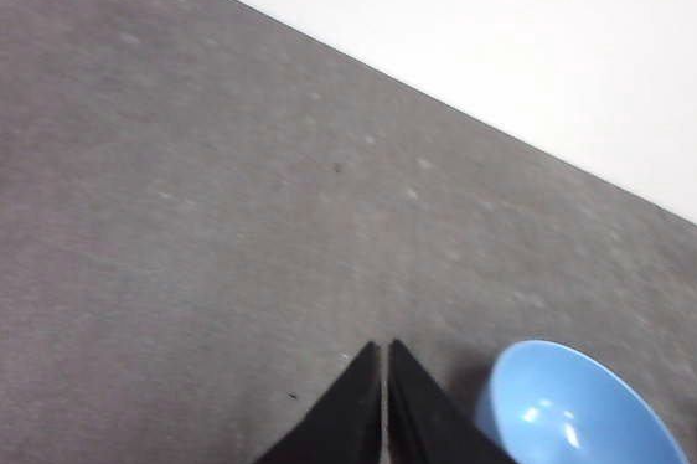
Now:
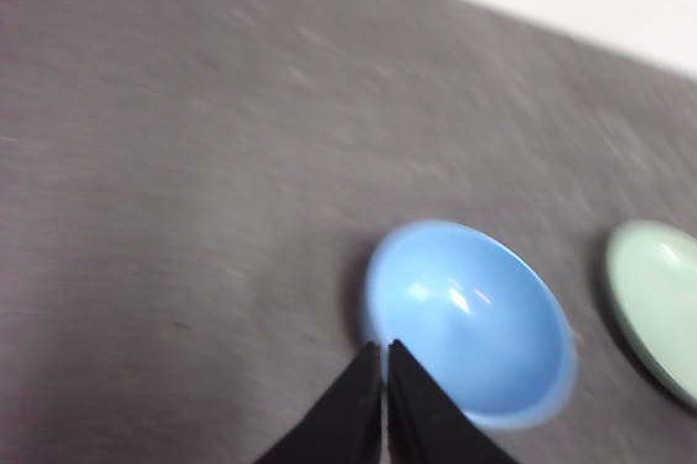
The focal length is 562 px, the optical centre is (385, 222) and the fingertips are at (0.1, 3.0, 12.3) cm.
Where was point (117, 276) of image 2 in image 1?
[239, 333]
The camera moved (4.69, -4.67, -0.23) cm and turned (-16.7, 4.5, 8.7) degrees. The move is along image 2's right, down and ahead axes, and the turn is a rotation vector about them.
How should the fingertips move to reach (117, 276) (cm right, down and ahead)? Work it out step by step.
Same point in image 1: (239, 333)
Lens distortion: small
With the camera's turn undone = (239, 333) rotated by (16.7, -4.5, -8.7) degrees = (200, 193)
Parallax in x = 200 - 117 = 83 px
Pixels from centre = 200 - 385 = -185 px
Depth = (focal length * move right - pixels from centre * move ahead) / parallax = (562 * 4.69 - (-185) * (-0.23)) / 83 = (2635.78 - 42.55) / 83 = 2593.23 / 83 = 31.2 cm
Right of the camera ≈ -14.8 cm
Down from the camera ≈ 2.9 cm
Offset = (right, down, depth) - fingertips = (-14.8, 2.9, 31.2) - (0.1, 3.0, 12.3) = (-14.9, -0.1, 18.9) cm
Would the fingertips close on that exact spot? no
